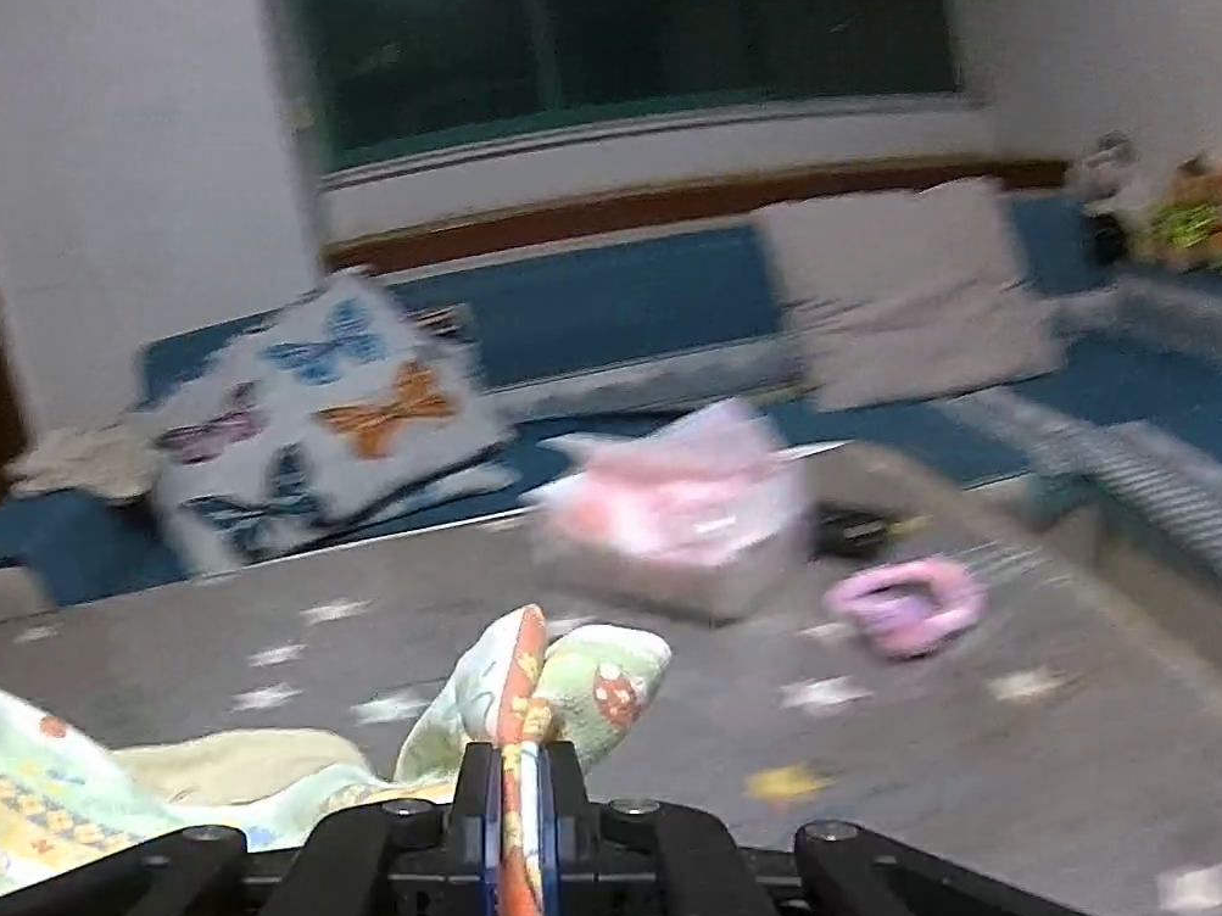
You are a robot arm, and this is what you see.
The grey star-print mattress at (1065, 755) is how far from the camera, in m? Close to 0.287 m.
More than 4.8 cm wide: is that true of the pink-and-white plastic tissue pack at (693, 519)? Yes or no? yes
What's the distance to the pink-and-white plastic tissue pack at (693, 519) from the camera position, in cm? 42.9 cm or so.
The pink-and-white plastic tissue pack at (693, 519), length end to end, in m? It comes to about 0.148 m.
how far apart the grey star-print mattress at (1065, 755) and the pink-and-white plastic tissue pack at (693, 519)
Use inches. Roughly 8.2 in.
